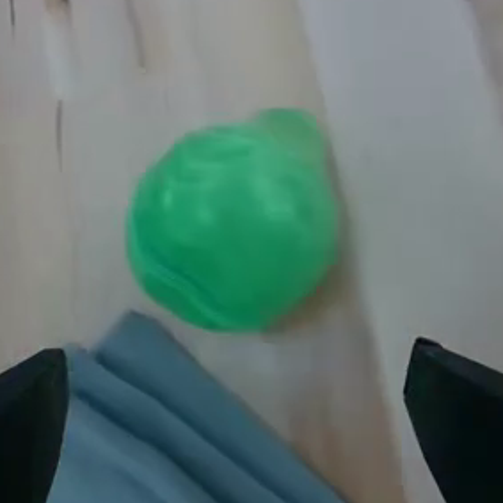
Input: Along the viewing direction, how far away is the light green toy?
Output: The light green toy appears at a camera distance of 12.5 centimeters.
Input: What would you say the width of the light green toy is?
Output: Measured across, the light green toy comes to 5.0 centimeters.
